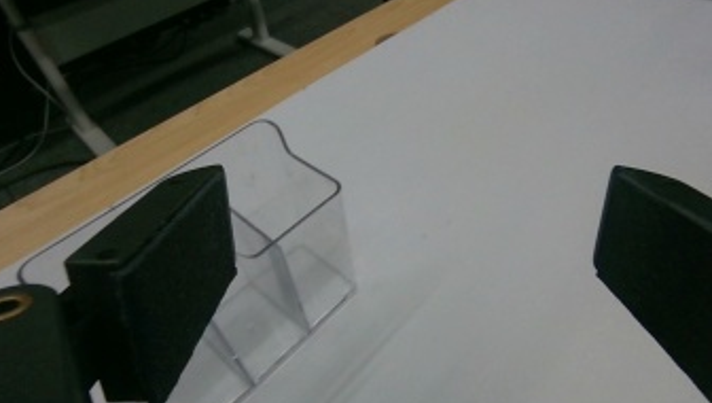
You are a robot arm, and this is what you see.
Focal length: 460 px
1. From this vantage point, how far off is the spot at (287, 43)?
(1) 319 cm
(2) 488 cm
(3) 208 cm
3
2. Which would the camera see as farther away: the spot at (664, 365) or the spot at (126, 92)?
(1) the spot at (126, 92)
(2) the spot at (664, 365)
1
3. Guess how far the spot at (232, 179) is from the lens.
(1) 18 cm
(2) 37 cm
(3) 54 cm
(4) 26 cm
4
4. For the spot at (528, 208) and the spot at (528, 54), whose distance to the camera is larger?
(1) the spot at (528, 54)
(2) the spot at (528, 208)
1
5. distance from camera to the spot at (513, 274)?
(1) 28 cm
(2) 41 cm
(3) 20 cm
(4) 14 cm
1
